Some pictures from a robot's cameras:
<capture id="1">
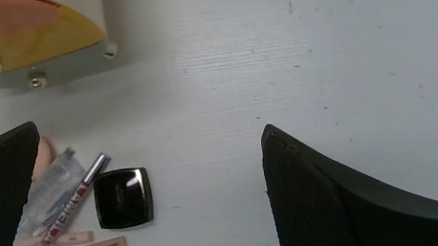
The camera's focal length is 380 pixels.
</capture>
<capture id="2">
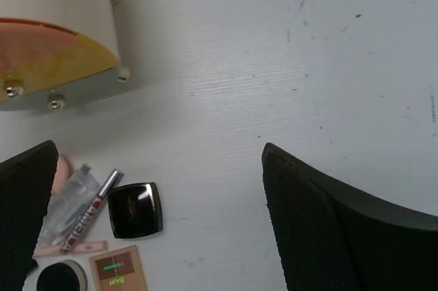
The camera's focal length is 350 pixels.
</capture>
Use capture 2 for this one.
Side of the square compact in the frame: left.
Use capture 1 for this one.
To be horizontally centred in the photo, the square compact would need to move right.
